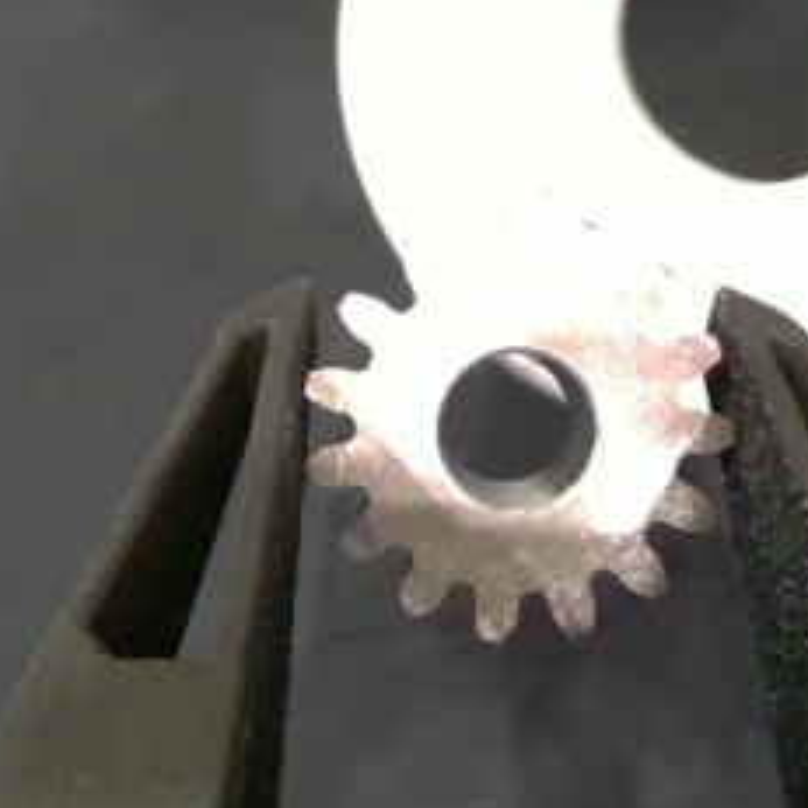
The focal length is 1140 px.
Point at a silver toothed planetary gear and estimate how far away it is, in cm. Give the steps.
Location: (557, 341)
Edge pixels: (345, 541), (693, 332)
Size in pixels = √((693 - 345)² + (541 - 332)²) = 406 px
Actual size ≈ 4.0 cm
Depth = focal length · actual size / size in pixels = 1140 · 4.0 / 406 = 11.2 cm
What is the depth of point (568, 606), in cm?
11.1
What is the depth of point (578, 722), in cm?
19.3
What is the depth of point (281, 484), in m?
0.094
